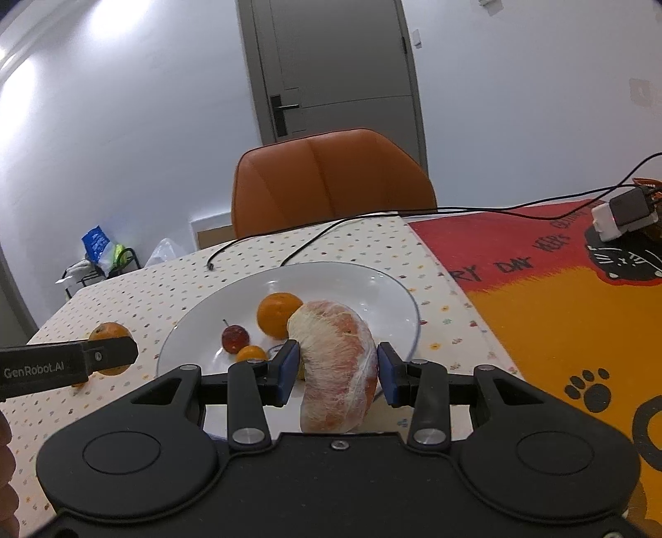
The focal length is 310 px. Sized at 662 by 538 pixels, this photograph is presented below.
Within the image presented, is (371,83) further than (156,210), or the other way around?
(156,210)

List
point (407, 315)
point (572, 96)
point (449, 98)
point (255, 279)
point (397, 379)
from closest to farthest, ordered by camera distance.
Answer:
1. point (397, 379)
2. point (407, 315)
3. point (255, 279)
4. point (572, 96)
5. point (449, 98)

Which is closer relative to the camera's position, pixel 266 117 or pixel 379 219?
pixel 379 219

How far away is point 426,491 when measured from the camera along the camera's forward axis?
41mm

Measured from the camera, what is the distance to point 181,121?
1.41 metres

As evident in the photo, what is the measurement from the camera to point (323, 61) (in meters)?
1.36

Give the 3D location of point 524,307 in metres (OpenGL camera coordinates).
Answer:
(0.175, -0.032, -0.258)

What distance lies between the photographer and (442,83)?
3.858ft

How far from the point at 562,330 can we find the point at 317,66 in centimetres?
166.2

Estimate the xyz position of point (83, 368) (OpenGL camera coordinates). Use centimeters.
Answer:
(-12.6, -4.6, -10.7)

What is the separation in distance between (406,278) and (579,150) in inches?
26.06

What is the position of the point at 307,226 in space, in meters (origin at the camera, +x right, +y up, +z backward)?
(-0.060, 0.085, -0.545)

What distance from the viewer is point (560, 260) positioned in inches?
12.39

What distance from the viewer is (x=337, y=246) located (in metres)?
0.44

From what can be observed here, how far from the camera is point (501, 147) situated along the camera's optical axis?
0.92 m

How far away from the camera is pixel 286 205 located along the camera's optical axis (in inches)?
25.11

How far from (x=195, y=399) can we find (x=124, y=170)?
1995 millimetres

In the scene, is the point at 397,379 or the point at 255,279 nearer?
the point at 397,379

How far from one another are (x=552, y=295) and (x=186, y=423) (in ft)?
1.07

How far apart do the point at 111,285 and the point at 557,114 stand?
1130mm

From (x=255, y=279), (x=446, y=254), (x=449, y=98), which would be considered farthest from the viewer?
(x=449, y=98)

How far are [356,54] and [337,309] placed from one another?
5.574 feet

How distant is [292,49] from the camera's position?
4.304ft
